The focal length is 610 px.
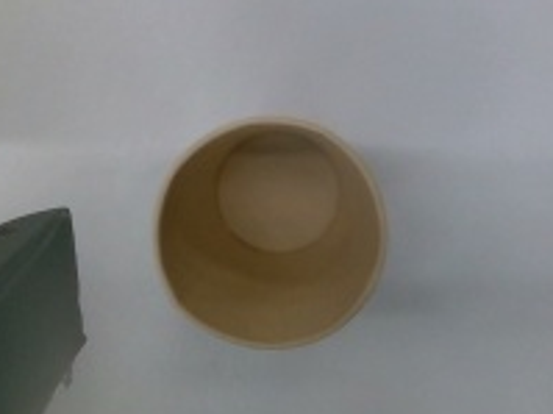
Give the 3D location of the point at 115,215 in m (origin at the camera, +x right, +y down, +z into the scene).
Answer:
(-0.071, 0.004, 0.269)

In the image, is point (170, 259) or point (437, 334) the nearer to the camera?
point (170, 259)

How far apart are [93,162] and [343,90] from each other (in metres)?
0.11

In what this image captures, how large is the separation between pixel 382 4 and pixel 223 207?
10.8 cm

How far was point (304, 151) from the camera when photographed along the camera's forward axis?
0.26 metres

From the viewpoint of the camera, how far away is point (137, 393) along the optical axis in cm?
28.7

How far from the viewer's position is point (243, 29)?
0.823ft

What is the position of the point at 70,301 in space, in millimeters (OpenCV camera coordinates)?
(-31, 14, 93)

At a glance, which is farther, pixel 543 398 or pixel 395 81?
pixel 543 398

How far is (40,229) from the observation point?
0.09 meters

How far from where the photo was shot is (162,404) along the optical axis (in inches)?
11.34

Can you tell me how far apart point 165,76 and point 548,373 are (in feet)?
0.72

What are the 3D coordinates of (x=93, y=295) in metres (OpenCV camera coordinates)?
(-0.084, 0.041, 0.278)

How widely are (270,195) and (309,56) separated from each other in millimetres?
61

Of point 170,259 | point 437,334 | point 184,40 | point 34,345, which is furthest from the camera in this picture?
point 437,334

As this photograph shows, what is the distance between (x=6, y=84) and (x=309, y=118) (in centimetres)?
13.0

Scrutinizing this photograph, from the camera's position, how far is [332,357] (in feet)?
0.92

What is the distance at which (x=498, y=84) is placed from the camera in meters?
0.25

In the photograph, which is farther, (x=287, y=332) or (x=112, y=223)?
(x=112, y=223)

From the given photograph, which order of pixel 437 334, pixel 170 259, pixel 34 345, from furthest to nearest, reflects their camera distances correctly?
pixel 437 334
pixel 170 259
pixel 34 345

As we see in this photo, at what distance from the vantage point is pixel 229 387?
28.5cm

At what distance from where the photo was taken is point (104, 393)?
28.8cm

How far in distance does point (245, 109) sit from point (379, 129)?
5.8 centimetres
